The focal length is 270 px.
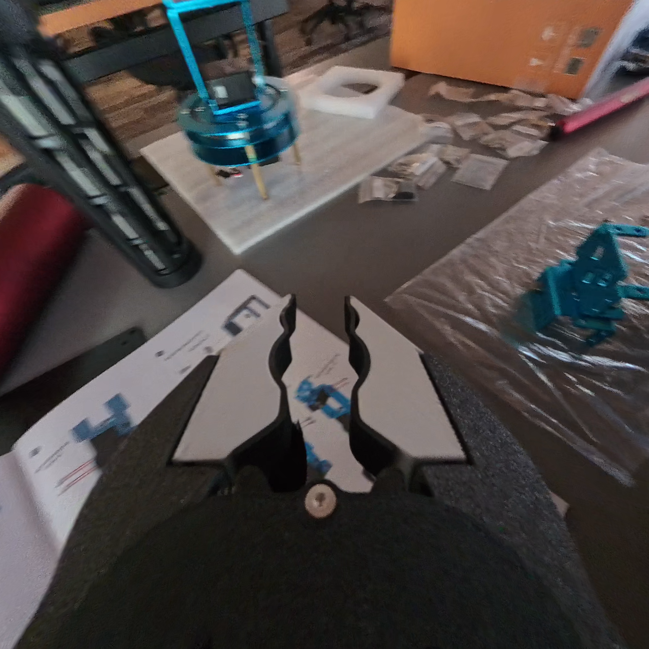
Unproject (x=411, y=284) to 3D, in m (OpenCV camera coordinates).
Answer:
(0.075, -0.035, 0.235)

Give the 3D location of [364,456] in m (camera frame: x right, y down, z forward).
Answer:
(0.011, 0.037, 0.076)

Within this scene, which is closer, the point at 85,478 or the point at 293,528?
the point at 293,528

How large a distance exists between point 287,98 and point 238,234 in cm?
13.8

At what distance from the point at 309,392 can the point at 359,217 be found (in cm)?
18.8

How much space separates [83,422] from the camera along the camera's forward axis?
0.192m

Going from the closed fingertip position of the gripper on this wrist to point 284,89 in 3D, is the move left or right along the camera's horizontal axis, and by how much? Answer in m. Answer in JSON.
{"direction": "left", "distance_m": 0.040}

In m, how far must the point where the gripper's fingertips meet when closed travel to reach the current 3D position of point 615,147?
0.395

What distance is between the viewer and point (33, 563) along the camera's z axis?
0.153 metres

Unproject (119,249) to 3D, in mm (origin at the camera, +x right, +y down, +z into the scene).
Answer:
(-165, -60, 220)

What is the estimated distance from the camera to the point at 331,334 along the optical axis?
0.715ft

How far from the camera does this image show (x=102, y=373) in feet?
0.700

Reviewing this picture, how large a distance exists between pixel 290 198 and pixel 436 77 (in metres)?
0.351

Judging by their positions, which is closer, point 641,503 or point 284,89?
point 641,503

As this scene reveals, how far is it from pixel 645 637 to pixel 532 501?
0.540 feet

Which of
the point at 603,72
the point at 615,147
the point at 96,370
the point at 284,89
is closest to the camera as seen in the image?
the point at 96,370

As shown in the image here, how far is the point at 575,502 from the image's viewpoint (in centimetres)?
15.1

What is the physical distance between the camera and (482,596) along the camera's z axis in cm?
4.1

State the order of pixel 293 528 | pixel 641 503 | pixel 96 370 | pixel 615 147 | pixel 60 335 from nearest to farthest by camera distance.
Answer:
pixel 293 528
pixel 641 503
pixel 96 370
pixel 60 335
pixel 615 147

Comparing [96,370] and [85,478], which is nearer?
[85,478]

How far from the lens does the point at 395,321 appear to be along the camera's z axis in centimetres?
21.8

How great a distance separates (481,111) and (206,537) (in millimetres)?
508

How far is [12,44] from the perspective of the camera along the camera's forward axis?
128mm

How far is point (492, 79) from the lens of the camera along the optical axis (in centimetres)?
39.0

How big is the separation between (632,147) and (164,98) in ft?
10.609

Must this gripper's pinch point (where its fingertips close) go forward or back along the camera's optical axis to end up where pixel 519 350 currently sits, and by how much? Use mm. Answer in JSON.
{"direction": "forward", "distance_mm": 44}

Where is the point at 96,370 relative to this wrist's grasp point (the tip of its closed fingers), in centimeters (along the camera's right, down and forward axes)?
(-18.4, 5.2, 6.7)
